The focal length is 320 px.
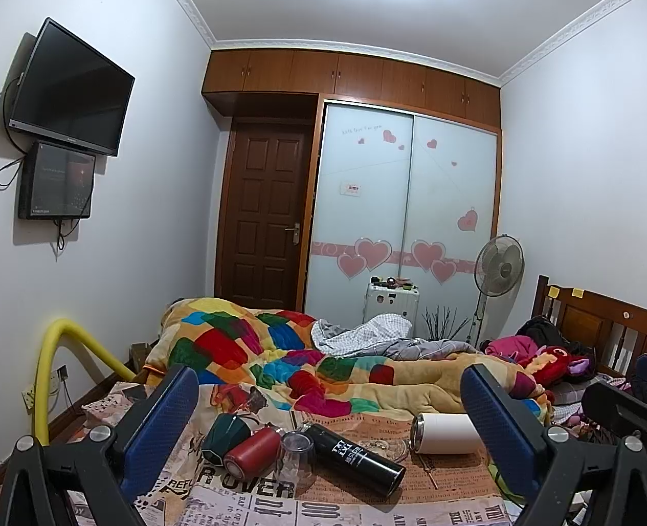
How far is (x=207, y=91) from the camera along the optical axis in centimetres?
227.8

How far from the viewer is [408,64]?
2.231 m

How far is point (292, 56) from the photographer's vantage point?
2236mm

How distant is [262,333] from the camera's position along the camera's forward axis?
119.1 centimetres

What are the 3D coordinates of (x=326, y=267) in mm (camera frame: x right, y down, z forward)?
(24, 37, 2461)

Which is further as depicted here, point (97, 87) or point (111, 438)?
point (97, 87)

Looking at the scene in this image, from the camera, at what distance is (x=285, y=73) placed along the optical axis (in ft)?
7.407

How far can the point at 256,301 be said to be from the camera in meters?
3.115

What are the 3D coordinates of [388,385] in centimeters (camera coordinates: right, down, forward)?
(21.1, 39.4, 94.6)

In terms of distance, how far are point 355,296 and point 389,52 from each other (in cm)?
209.6

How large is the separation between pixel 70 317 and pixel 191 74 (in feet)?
6.433

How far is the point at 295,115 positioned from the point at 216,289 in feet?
6.275

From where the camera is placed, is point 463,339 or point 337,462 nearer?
point 337,462

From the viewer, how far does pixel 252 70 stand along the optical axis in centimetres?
225.6

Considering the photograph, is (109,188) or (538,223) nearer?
(109,188)

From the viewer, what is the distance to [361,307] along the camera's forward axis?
2.471 metres

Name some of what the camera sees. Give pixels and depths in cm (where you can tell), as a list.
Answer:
- dark green cup (219, 437): 46.5 cm
- newspaper-print cloth (329, 520): 36.0 cm
- wooden headboard (625, 326)
- black bottle-shaped cup (359, 458): 44.1 cm
- white cup (446, 433): 49.6 cm
- colourful quilt (329, 363): 107.8 cm

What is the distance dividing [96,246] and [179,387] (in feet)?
5.459
